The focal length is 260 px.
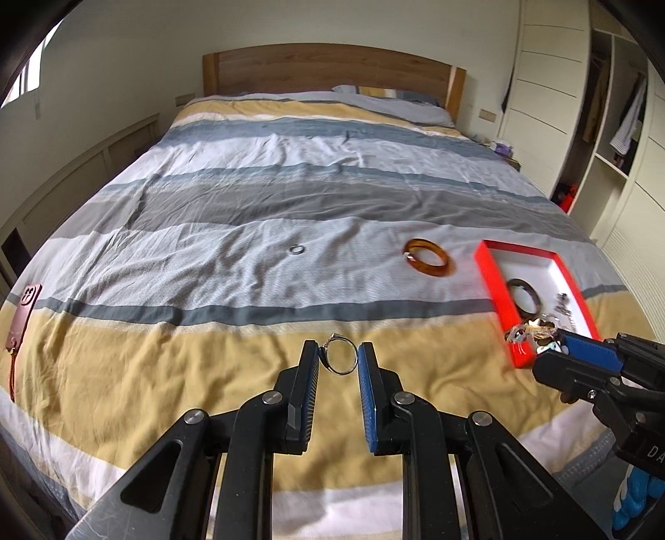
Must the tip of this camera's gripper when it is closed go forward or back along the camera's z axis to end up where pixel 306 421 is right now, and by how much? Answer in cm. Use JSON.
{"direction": "back", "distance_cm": 5.7}

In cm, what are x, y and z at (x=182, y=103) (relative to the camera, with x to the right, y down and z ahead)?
(-118.6, -137.2, 131.7)

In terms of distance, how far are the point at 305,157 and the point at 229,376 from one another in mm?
596

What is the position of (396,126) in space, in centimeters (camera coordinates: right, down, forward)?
(29.2, -79.1, 109.7)

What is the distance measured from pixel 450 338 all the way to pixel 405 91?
1.794 metres

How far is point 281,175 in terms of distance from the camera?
0.542 metres

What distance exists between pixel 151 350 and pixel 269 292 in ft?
0.536

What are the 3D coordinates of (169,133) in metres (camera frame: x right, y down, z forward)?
(-0.816, -0.721, 0.880)

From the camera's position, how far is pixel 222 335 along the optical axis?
0.838 ft

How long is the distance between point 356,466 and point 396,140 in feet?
3.438

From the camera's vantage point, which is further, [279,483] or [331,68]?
[331,68]

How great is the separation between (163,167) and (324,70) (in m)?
1.346

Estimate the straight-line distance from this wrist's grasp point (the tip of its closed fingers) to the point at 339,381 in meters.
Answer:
0.119

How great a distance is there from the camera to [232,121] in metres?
0.981

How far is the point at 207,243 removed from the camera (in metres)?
0.353

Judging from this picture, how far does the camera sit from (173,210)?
41.5 centimetres

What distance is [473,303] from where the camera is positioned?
31.9 cm

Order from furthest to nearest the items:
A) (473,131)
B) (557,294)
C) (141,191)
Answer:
(473,131)
(141,191)
(557,294)

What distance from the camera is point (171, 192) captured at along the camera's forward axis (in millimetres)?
471

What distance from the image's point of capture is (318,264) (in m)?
0.342

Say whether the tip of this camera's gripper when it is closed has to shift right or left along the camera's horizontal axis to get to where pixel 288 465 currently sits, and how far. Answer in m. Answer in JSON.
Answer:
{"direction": "left", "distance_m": 0.041}

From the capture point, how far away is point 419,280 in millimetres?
341

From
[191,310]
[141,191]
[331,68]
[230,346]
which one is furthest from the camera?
[331,68]

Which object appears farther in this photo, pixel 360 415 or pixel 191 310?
pixel 191 310

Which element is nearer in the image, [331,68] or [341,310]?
[341,310]

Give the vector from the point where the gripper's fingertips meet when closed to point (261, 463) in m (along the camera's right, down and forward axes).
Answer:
(-0.020, 0.012, -0.079)

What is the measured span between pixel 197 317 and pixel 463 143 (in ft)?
4.532
